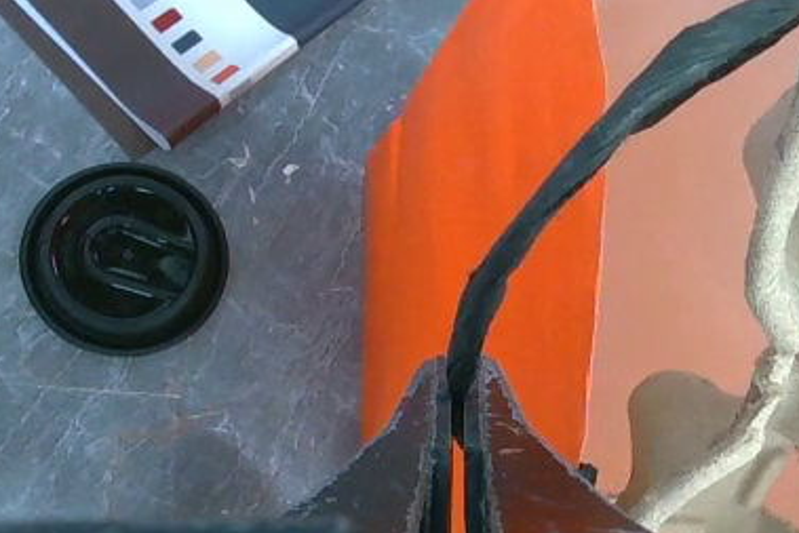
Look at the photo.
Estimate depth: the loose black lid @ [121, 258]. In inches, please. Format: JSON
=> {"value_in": 14.4}
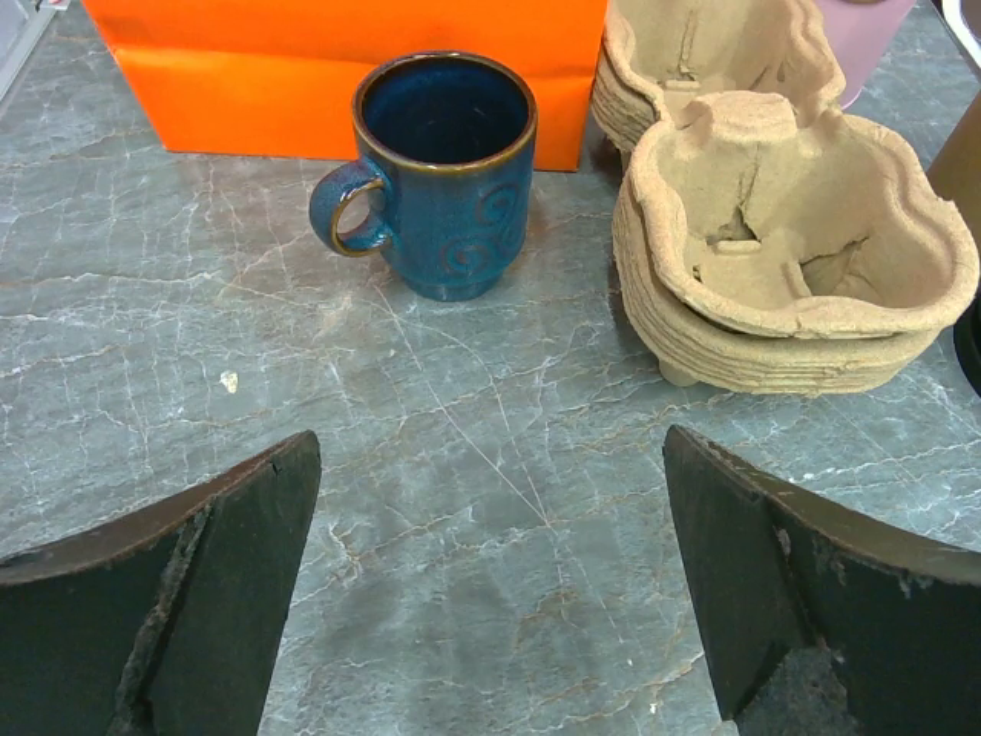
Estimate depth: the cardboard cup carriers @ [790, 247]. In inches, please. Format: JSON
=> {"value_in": 9.5}
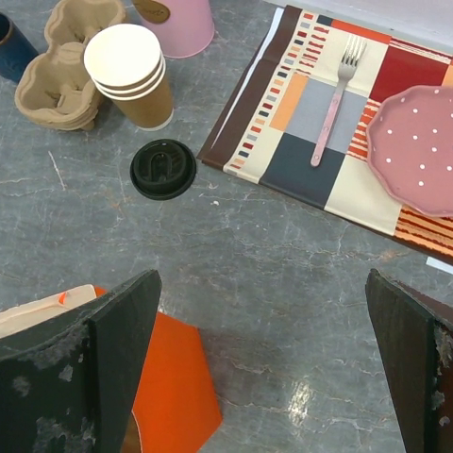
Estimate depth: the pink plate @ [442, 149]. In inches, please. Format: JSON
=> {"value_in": 19.5}
